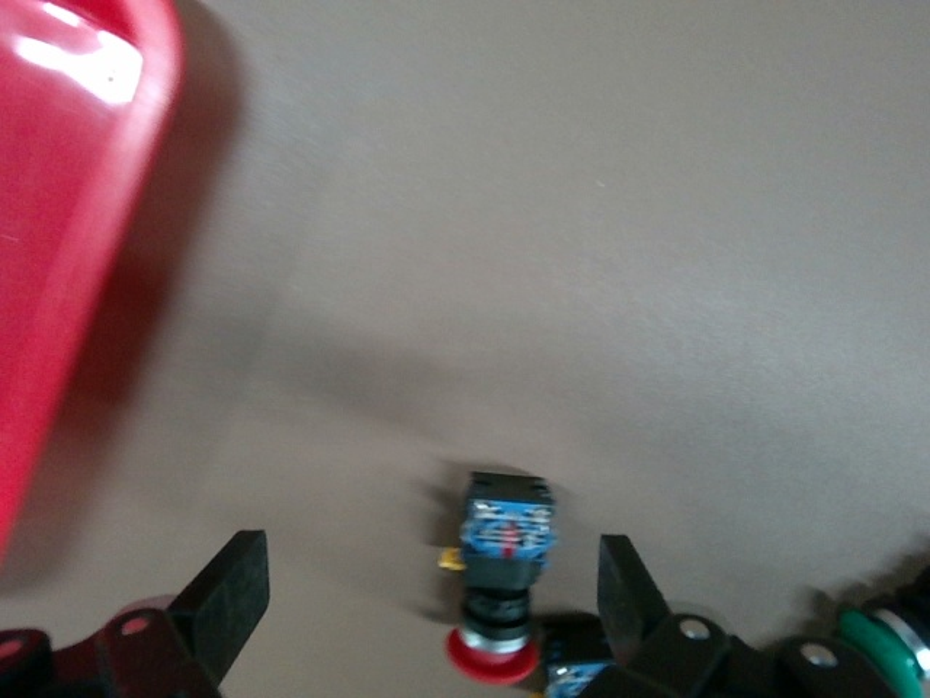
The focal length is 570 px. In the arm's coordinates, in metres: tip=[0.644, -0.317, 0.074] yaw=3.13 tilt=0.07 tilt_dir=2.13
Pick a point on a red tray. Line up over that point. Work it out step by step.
Red tray: at (89, 66)
Spot straight below the gripper: (438, 474)
Gap right in the picture: about -0.123 m
Gap up in the picture: about 0.163 m
Picture right, in the arm's axes = (cos(yaw), sin(yaw)) = (cos(3.13), sin(3.13)) = (-1.000, 0.012)
Picture up, in the arm's axes = (-sin(yaw), cos(yaw)) = (-0.012, -1.000)
Move = gap right * picture right + gap up * picture up = -0.123 * (-1.000, 0.012) + 0.163 * (-0.012, -1.000) = (0.121, -0.164) m
New position = tip + move = (0.644, -0.317) + (0.121, -0.164) = (0.765, -0.481) m
Length of the move = sqrt(0.121^2 + (-0.164)^2) = 0.204 m
Already lined up (within 0.02 m)? 0.204 >= 0.02, so no
